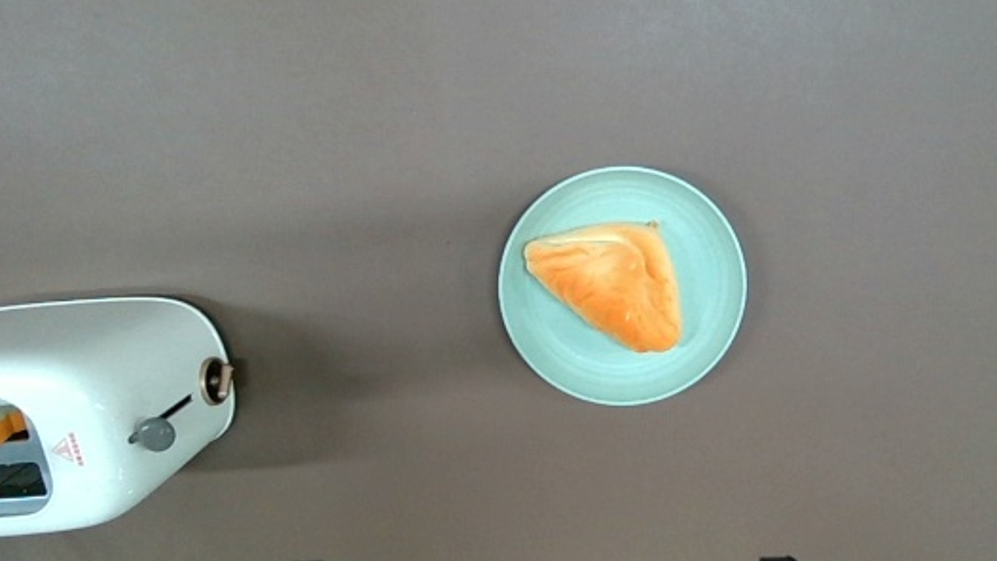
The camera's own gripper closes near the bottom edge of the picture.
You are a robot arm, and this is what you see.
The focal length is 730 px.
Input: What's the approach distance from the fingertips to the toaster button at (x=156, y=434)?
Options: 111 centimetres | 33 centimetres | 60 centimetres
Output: 33 centimetres
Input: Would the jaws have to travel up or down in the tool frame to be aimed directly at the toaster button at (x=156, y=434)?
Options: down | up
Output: down
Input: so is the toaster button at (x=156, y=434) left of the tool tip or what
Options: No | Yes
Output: Yes
